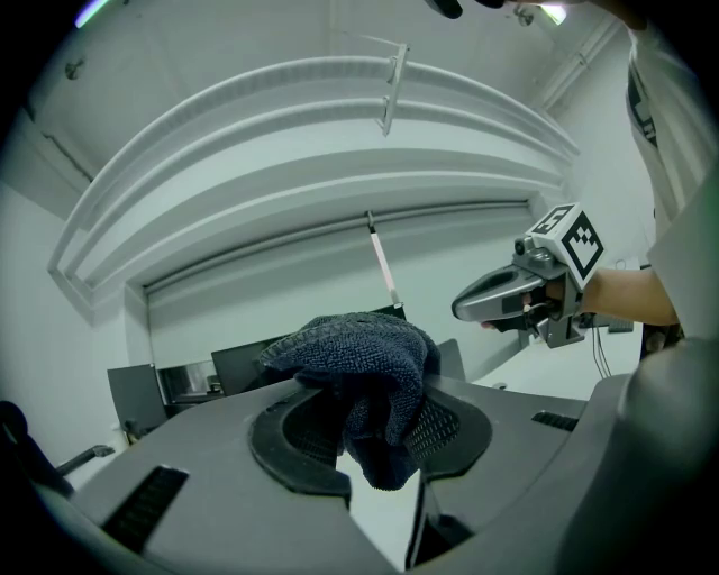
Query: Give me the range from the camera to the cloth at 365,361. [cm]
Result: 7.1cm
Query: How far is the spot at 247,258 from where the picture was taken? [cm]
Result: 91.8cm
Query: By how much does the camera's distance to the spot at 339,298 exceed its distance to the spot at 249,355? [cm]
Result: 50.4cm
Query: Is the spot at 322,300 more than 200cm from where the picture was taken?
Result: no
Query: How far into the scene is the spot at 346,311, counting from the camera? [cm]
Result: 91.9cm
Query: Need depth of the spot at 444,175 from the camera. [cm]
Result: 92.9cm
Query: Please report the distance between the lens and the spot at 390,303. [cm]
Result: 95.2cm
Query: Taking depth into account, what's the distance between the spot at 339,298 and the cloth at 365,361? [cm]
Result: 86.9cm
